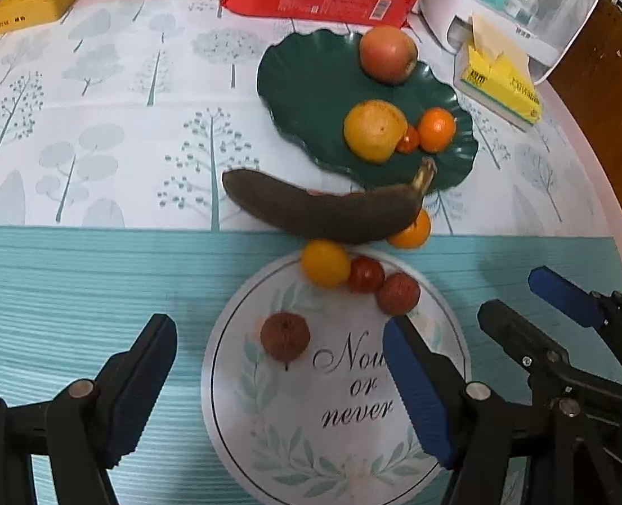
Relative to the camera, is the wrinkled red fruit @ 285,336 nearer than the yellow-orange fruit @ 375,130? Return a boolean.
true
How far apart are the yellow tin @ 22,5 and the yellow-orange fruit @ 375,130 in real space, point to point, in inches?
About 20.4 inches.
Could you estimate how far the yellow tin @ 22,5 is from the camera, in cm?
The camera is 26.1 centimetres from the yellow tin @ 22,5.
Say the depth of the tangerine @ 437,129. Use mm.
Depth: 306 millimetres.
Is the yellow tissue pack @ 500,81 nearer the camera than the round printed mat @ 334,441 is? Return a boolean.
false
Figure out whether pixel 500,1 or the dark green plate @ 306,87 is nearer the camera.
The dark green plate @ 306,87 is closest.
